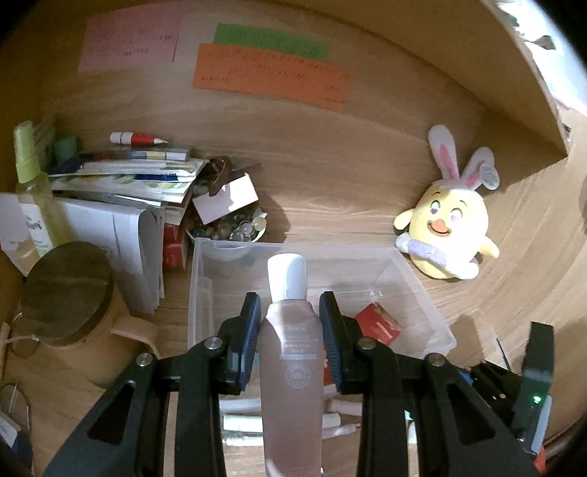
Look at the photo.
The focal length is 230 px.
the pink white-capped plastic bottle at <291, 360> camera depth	9.4cm
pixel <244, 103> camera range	25.7cm
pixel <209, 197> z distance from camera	25.1cm
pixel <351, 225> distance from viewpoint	43.5cm
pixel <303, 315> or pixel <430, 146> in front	pixel <303, 315>
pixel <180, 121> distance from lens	24.7cm
